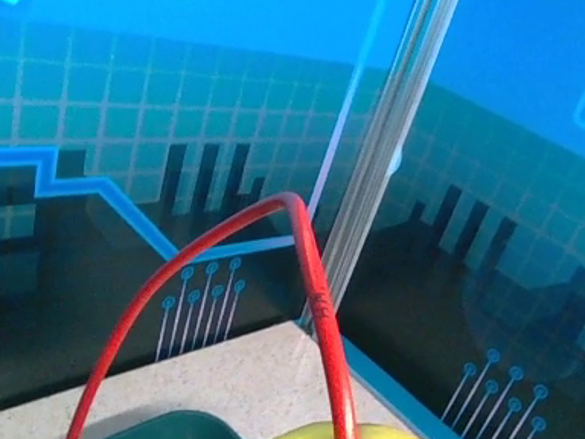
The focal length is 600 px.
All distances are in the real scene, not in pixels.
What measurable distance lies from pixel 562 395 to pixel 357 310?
1.087 ft

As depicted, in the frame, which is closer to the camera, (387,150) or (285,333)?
(387,150)

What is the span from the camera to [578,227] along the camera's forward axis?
2.161 ft

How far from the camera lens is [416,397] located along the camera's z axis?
0.852 m

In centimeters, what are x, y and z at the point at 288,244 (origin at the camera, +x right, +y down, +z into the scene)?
(-0.4, 3.6, 83.8)

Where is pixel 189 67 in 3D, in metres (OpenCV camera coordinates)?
(-0.099, -0.147, 0.591)

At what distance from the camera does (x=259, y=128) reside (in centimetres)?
69.1

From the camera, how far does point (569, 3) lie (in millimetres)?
637

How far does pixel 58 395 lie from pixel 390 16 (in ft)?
1.943

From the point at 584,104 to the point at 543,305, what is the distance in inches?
9.50

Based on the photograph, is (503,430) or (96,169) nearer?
(96,169)

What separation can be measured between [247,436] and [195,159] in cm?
32.5

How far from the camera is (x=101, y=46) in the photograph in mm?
524

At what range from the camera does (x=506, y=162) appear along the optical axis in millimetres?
714

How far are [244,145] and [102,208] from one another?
0.569 ft

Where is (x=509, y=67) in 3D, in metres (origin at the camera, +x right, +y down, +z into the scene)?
(0.260, -0.181, 0.697)

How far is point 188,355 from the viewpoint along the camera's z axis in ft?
2.576

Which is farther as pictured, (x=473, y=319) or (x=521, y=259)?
(x=473, y=319)

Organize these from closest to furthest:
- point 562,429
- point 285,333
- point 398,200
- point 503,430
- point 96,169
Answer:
point 96,169, point 562,429, point 503,430, point 398,200, point 285,333

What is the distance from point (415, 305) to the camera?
0.837 m

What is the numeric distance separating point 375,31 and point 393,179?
0.208m

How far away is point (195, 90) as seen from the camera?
609mm

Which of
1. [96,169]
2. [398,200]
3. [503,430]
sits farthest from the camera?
[398,200]
